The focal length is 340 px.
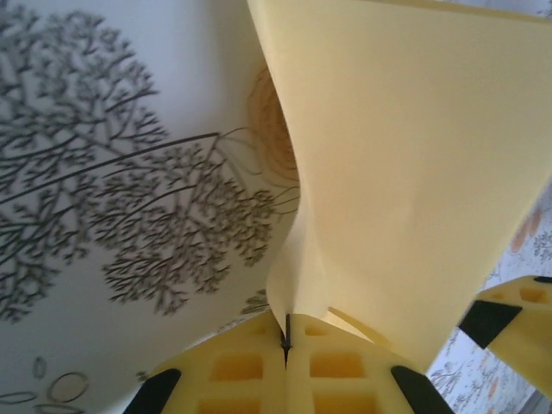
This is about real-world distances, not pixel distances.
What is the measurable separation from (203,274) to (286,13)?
0.069m

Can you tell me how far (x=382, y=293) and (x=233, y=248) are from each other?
4.7 centimetres

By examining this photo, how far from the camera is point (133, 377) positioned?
84 millimetres

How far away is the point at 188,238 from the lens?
0.283ft

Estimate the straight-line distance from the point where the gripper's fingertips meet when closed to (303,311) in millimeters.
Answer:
9

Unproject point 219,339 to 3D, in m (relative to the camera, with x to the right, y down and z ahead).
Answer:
(-0.013, 0.030, 0.075)

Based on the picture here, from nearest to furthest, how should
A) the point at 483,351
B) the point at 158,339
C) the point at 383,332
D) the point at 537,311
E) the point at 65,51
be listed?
the point at 65,51
the point at 158,339
the point at 383,332
the point at 537,311
the point at 483,351

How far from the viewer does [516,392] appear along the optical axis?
15.58 inches

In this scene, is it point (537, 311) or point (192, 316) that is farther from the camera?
point (537, 311)

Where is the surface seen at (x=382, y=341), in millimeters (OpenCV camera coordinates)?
(34, 44, 109)

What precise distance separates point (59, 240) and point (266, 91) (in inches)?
2.43

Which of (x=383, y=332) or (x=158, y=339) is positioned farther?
(x=383, y=332)

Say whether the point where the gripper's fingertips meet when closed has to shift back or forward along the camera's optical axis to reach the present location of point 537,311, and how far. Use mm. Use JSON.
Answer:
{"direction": "forward", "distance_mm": 43}

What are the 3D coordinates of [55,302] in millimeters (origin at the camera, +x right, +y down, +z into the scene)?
(-47, 20, 70)

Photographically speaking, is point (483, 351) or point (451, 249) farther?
point (483, 351)

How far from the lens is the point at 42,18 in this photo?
0.059 m

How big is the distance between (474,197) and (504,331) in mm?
101

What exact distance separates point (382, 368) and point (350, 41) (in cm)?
7.2

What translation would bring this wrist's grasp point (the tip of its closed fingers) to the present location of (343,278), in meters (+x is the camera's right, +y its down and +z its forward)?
(0.018, -0.012, 0.012)

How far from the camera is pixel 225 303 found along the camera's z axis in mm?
98

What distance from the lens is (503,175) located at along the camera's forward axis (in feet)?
0.251

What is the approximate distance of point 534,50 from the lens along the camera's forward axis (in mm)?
65

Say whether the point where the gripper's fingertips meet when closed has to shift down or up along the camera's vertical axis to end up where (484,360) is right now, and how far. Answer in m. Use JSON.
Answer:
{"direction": "down", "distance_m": 0.095}

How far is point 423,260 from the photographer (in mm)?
92

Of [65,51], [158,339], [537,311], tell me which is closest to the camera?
[65,51]

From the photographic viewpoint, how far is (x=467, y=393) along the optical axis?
0.271 meters

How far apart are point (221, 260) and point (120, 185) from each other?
3.4 cm
